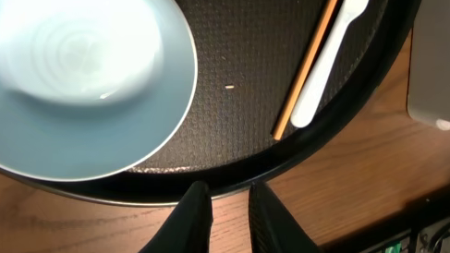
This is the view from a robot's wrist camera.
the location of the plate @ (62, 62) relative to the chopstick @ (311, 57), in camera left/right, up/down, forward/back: 6.5in left, 0.3in down and 2.2in back
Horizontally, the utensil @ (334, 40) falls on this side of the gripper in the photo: right
